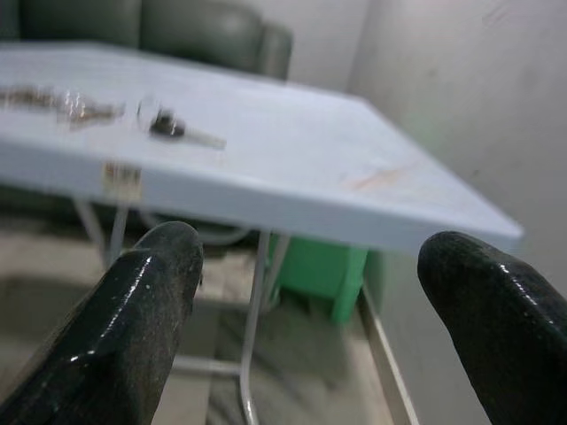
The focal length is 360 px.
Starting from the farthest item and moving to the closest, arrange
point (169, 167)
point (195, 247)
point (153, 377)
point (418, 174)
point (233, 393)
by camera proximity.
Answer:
point (233, 393) > point (418, 174) > point (169, 167) > point (195, 247) > point (153, 377)

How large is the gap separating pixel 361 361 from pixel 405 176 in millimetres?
836

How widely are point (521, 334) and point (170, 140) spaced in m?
0.35

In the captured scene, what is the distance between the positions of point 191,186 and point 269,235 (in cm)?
52.1

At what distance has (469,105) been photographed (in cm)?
87.6

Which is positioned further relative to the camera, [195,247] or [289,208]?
[289,208]

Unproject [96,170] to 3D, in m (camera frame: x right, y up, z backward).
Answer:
(-0.161, 0.035, -0.297)

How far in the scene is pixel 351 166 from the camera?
1.364 ft

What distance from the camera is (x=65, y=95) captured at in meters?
0.42

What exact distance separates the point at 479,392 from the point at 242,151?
0.33m

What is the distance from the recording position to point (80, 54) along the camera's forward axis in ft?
2.39

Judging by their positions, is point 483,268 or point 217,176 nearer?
point 483,268

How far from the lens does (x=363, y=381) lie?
103.4cm

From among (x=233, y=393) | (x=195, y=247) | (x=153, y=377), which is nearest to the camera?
(x=153, y=377)

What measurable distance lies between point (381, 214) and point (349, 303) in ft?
3.01

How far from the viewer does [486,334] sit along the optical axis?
75 millimetres

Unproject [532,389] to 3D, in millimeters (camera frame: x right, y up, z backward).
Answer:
(42, -31, -63)

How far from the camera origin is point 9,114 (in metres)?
0.32

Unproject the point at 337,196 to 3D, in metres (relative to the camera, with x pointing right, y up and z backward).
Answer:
(0.042, 0.014, -0.326)

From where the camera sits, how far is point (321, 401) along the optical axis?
94.1 cm

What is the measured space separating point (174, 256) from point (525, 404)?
7.4cm

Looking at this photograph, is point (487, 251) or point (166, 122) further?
point (166, 122)

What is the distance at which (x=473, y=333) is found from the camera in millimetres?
79
